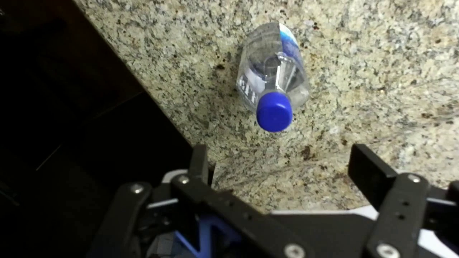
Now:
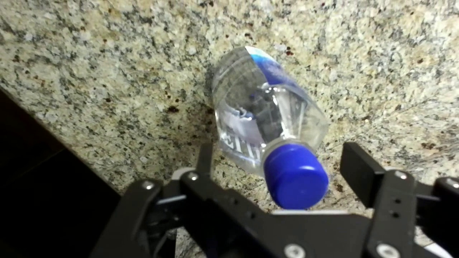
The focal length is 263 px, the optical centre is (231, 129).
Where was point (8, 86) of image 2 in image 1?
[112, 41]
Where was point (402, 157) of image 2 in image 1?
[402, 123]
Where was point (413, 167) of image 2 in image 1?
[405, 130]
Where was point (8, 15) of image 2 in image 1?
out of view
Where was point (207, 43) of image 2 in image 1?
[250, 16]
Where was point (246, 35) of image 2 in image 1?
[281, 11]
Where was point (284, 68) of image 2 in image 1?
[311, 40]
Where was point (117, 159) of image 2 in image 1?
[177, 101]
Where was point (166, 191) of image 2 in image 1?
on the gripper
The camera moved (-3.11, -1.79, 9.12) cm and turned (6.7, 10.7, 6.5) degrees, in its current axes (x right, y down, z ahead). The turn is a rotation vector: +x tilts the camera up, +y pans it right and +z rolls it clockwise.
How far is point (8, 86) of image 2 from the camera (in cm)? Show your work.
Match in image 1: (112, 41)
Lens distortion: small
Without the rotation = (112, 41) rotated by (-6.7, -10.7, -6.5) degrees = (43, 84)
Disparity in x = 43 - 8 = 35 px
Pixels from centre = 43 - 231 = -188 px
Depth = (focal length · move right - pixels from centre · move ahead) / disparity = (263 · (-3.11) - (-188) · 9.12) / 35 = (-817.93 - (-1714.56)) / 35 = 896.63 / 35 = 25.6 cm
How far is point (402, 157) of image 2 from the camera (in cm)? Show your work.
Match in image 1: (402, 123)
Lens distortion: small
Without the rotation = (402, 123) rotated by (-6.7, -10.7, -6.5) degrees = (339, 138)
Disparity in x = 339 - 402 = -63 px
Pixels from centre = 339 - 231 = 108 px
Depth = (focal length · move right - pixels from centre · move ahead) / disparity = (263 · (-3.11) - 108 · 9.12) / (-63) = (-817.93 - 984.96) / (-63) = -1802.89 / (-63) = 28.6 cm
